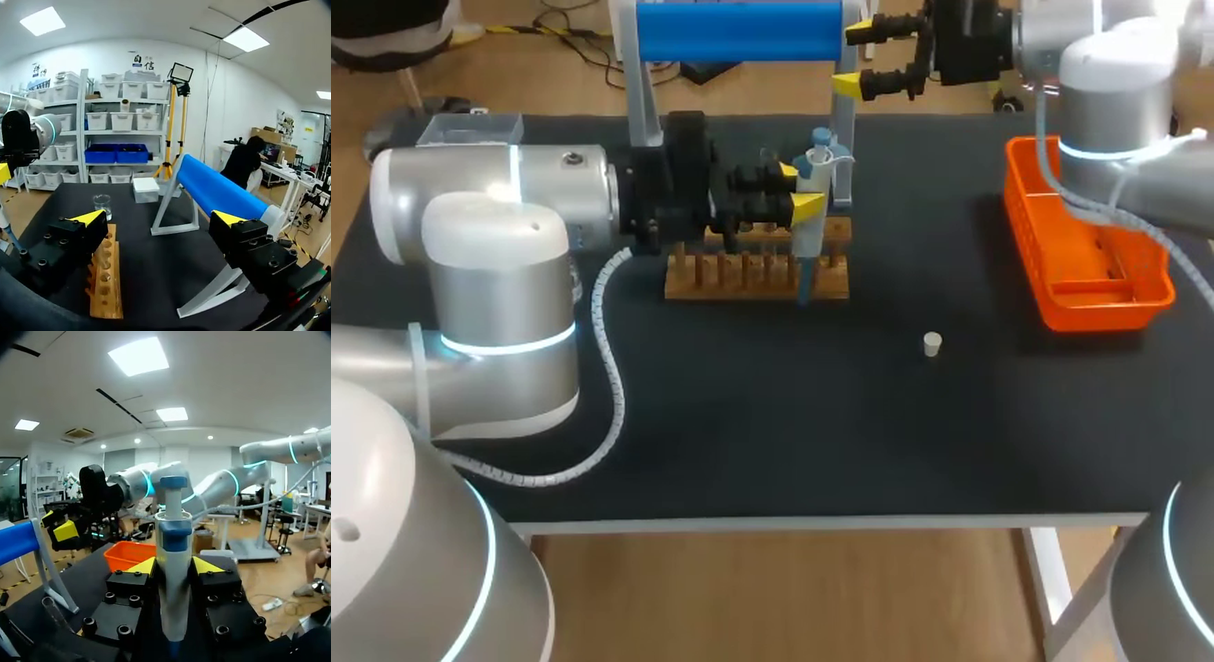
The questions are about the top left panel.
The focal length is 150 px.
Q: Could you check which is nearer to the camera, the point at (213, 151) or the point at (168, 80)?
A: point at (168, 80)
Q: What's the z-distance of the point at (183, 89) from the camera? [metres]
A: 1.83
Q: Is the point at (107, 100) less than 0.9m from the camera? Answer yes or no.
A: no
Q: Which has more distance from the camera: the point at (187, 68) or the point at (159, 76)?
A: point at (159, 76)
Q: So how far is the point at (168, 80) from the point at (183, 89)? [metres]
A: 0.35
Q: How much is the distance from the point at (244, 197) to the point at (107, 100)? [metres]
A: 1.85
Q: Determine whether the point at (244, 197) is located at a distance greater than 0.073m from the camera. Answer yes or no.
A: yes
